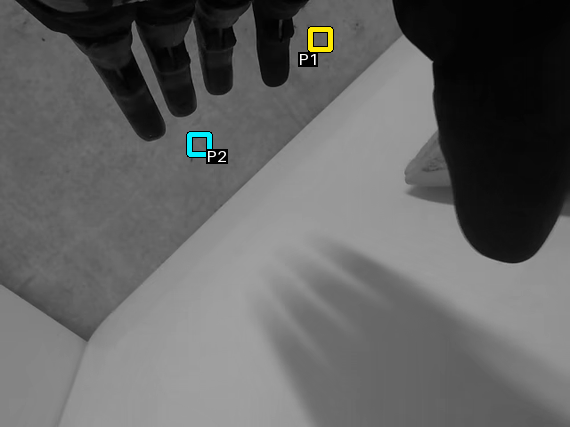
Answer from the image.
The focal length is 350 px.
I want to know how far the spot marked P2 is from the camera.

0.630 metres

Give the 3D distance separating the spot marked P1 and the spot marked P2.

0.307 metres

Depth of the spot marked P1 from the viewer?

0.668 metres

